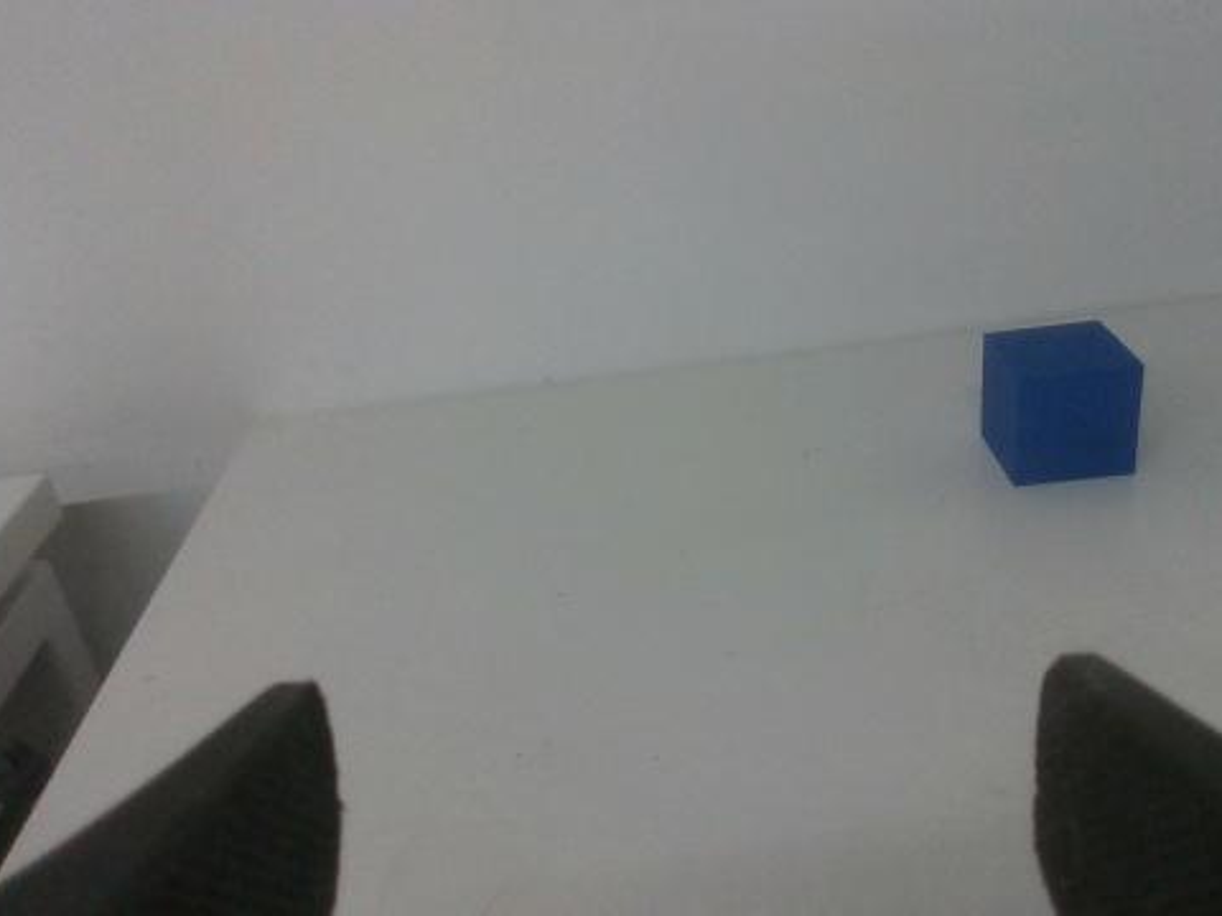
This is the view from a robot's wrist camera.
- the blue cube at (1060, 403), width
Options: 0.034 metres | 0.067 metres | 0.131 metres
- 0.067 metres
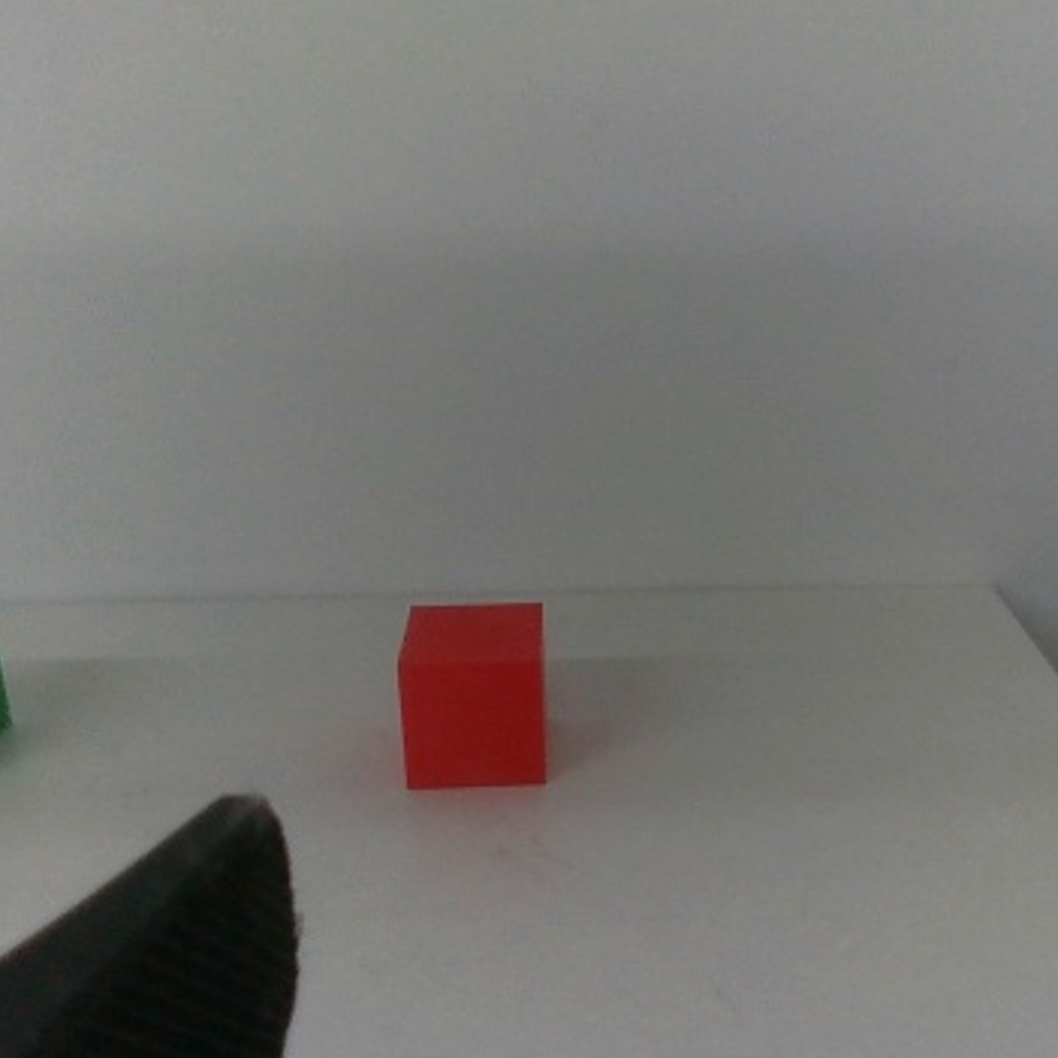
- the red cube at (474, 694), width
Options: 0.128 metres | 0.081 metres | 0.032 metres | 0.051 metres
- 0.051 metres
